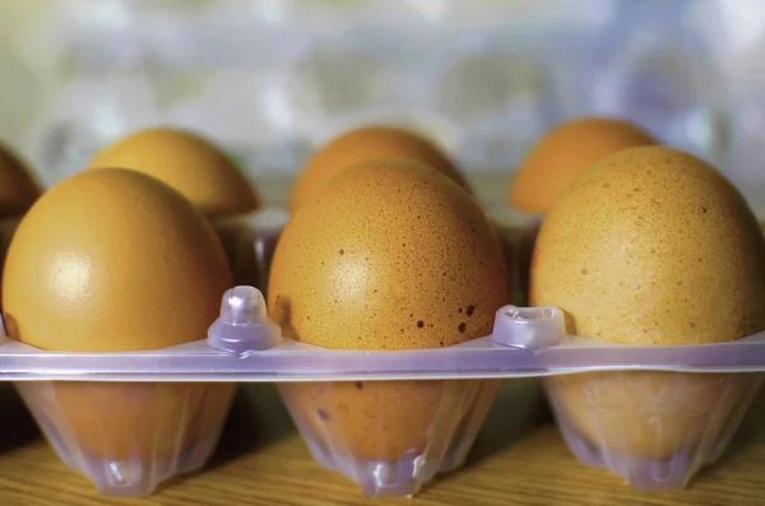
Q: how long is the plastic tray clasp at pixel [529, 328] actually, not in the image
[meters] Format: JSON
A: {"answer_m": 0.013}
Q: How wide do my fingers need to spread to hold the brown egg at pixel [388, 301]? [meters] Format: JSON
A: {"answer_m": 0.044}
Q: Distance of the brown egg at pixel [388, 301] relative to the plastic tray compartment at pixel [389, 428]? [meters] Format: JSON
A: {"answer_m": 0.026}
